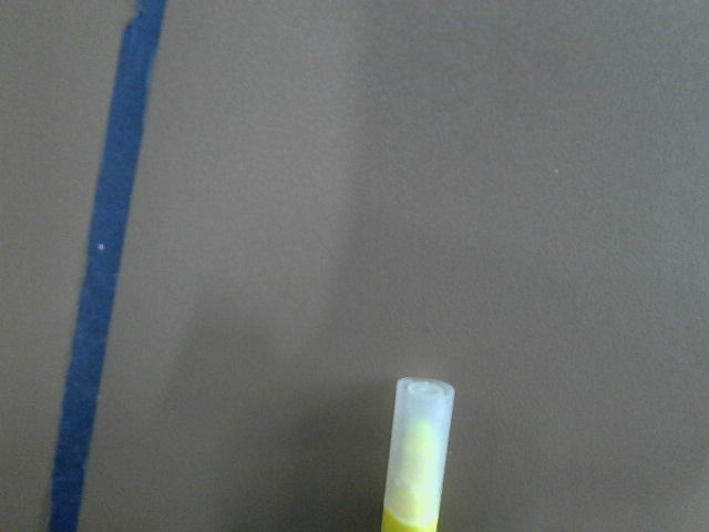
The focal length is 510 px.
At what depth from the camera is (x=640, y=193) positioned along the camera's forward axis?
14.0 centimetres

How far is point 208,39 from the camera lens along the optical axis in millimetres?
137

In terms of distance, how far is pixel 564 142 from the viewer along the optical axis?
0.139 meters

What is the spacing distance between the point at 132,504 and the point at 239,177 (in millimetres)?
102

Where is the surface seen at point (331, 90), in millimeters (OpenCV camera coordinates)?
(-6, -47, 138)

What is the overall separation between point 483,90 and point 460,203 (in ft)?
0.100

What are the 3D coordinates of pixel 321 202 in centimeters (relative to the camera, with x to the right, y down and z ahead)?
(-0.9, -1.7, 14.1)

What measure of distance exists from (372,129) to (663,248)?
8.7 cm

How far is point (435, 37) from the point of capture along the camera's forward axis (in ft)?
0.447

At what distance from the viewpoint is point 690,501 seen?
0.149 m

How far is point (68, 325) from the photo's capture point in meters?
0.146

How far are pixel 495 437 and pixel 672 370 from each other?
5.4 cm

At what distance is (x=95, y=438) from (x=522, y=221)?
0.451 feet

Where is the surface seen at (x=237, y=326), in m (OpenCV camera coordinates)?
(-0.034, 0.018, 0.145)

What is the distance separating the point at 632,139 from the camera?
0.454 ft

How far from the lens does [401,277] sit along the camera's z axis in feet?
0.470

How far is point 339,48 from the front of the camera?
13.7 centimetres

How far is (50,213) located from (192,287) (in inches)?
1.74
